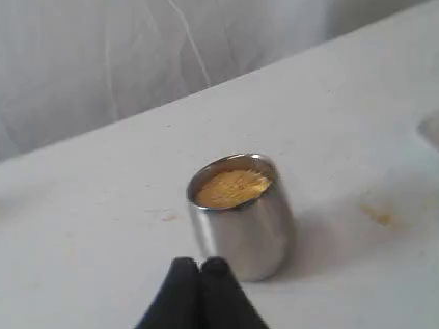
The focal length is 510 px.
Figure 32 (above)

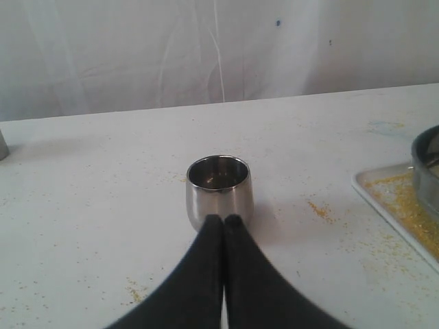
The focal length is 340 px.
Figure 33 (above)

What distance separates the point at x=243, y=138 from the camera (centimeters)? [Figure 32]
56.8 cm
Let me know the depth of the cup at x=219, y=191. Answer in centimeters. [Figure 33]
32.7 cm
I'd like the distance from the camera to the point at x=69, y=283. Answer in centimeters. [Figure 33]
32.6 cm
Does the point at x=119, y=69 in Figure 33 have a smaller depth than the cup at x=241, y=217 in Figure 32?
No
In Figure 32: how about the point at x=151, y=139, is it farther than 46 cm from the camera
Yes
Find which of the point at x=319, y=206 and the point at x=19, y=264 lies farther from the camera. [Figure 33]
The point at x=319, y=206
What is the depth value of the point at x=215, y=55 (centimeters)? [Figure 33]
74.3 cm
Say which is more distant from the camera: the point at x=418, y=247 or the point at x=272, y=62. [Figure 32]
The point at x=272, y=62
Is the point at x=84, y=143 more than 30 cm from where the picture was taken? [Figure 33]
Yes
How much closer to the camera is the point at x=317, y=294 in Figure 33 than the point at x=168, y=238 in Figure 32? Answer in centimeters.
15.1 cm
